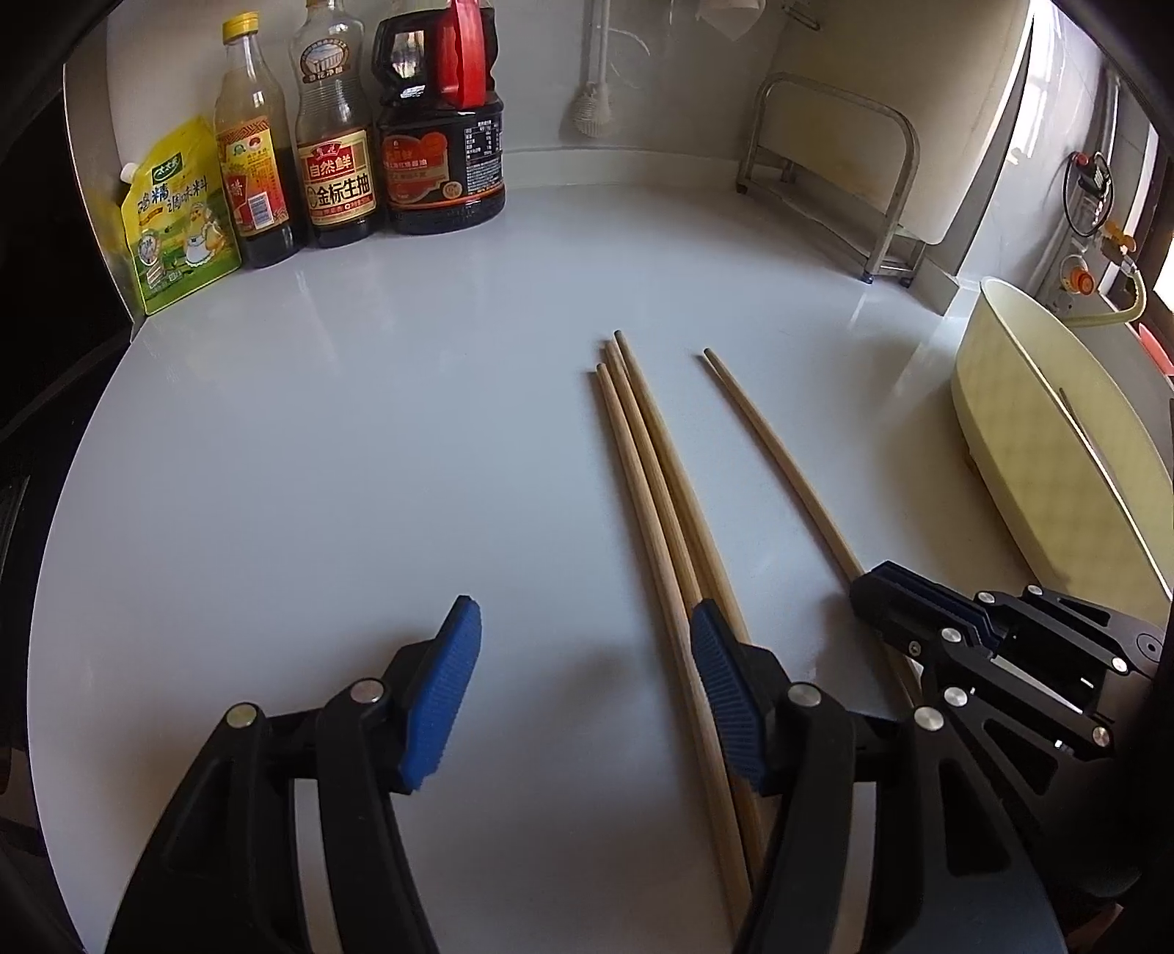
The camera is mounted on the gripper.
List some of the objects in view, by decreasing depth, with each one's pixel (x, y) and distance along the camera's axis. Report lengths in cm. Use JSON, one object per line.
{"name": "wooden chopstick", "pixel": [850, 566], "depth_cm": 15.3}
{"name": "wooden chopstick", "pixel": [713, 579], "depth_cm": 14.7}
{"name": "wooden chopstick", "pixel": [724, 821], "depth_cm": 10.1}

